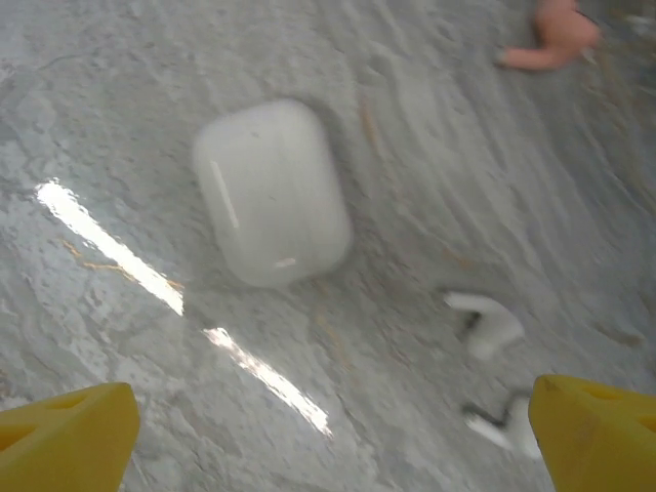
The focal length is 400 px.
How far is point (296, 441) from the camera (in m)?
0.16
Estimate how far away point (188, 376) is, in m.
0.15
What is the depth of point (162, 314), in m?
0.15
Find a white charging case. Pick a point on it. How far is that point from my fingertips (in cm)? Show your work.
Where the fingertips would meet: at (333, 397), depth ≈ 9.3 cm
White charging case: at (262, 159), depth ≈ 12.6 cm
Forward = object depth - fingertip depth = 12.6 - 9.3 = 3.3 cm
Right of the fingertips ≈ -2.2 cm
Down from the fingertips ≈ -6.3 cm
Total distance = sqrt(forward^2 + right^2 + down^2) = sqrt(3.3^2 + (-2.2)^2 + (-6.3)^2) = 7.4 cm
